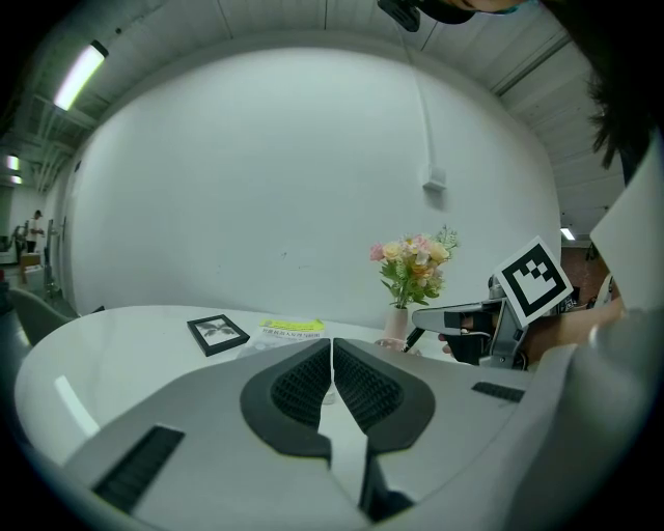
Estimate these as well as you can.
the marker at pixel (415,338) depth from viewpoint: 8.3 inches
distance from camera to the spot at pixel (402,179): 21.2 inches
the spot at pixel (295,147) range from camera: 19.8 inches
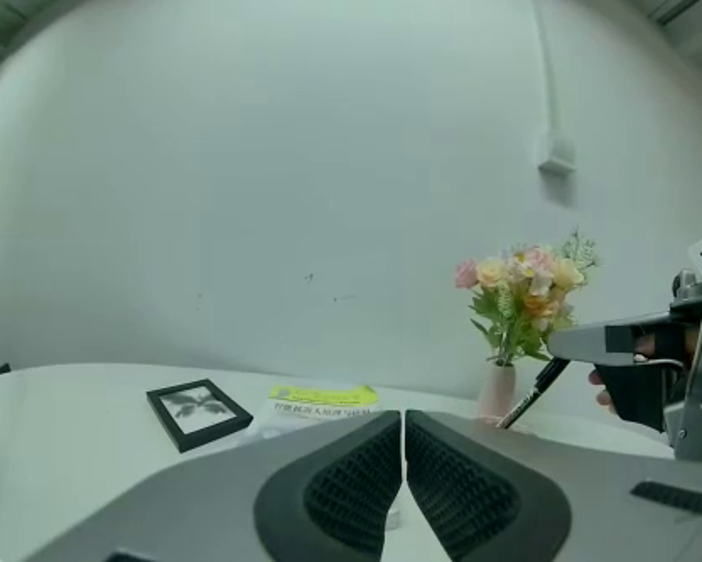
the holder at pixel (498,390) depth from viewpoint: 13.0 inches
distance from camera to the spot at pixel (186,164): 22.1 inches
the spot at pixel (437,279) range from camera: 20.4 inches
